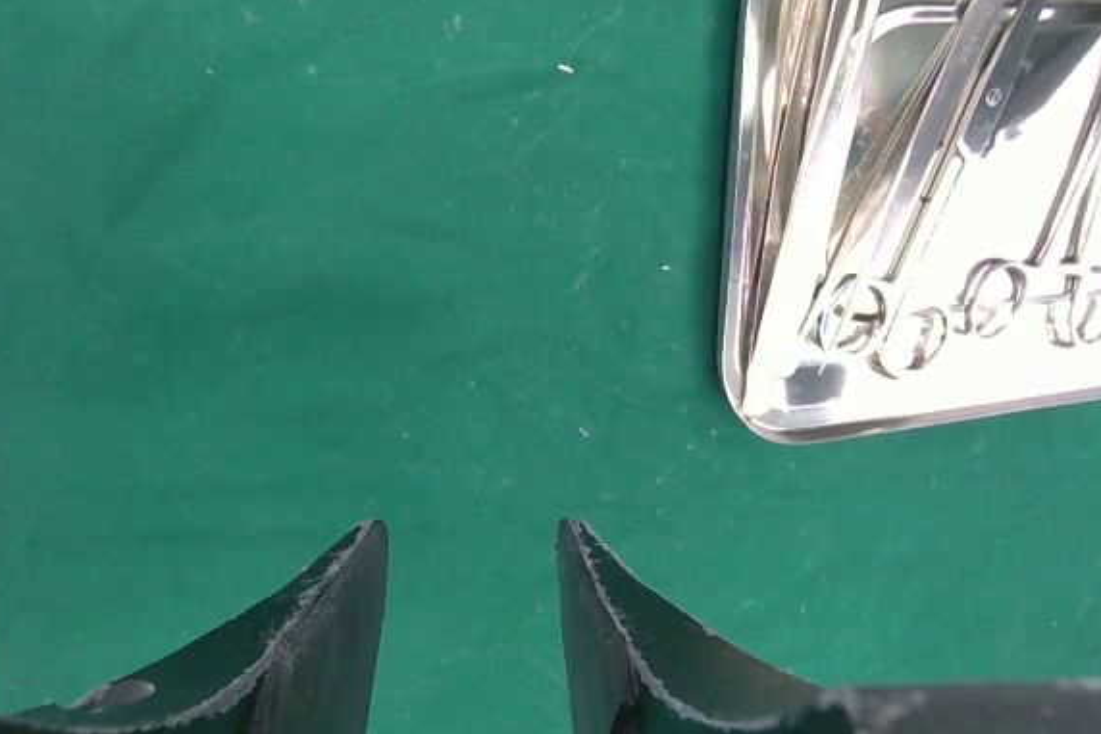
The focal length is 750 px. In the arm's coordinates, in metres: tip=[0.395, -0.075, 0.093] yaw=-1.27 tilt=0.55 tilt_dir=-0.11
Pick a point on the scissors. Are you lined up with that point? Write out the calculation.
Scissors: pixel (932, 170)
Spot straight below the gripper: (420, 402)
Gap right in the picture ≈ 0.162 m
Gap up in the picture ≈ 0.065 m
Picture right, in the arm's axes = (cos(yaw), sin(yaw)) = (cos(-1.27), sin(-1.27)) = (0.296, -0.955)
Picture up, in the arm's axes = (-sin(yaw), cos(yaw)) = (0.955, 0.296)
Move = gap right · picture right + gap up · picture up = 0.162 · (0.296, -0.955) + 0.065 · (0.955, 0.296) = (0.110, -0.135) m
Goal = tip + move = (0.395, -0.075) + (0.110, -0.135) = (0.505, -0.210) m
Length of the move = √(0.110² + (-0.135)²) = 0.174 m
Lined up (within 0.02 m)? 0.174 ≥ 0.02, so no
